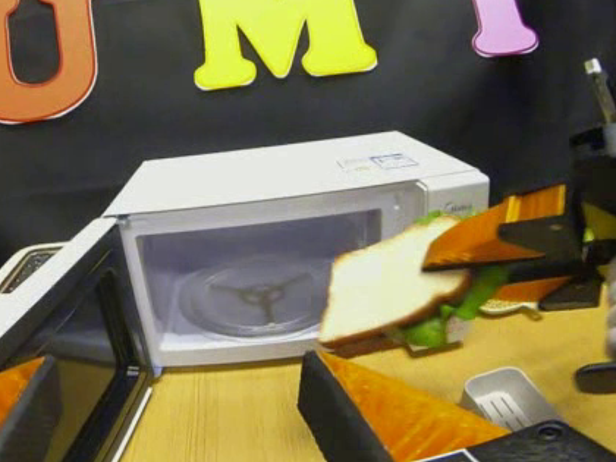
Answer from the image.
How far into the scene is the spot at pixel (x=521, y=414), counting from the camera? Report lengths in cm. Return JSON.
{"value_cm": 39.8}
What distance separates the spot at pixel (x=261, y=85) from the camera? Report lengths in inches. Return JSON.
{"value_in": 30.6}
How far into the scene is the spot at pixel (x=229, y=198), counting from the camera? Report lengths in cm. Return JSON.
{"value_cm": 43.0}
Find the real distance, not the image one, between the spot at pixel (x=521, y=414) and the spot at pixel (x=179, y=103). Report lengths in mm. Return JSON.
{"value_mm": 715}
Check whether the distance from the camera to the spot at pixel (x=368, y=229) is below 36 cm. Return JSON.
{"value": false}
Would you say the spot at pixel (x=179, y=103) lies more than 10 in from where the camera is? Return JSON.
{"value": true}
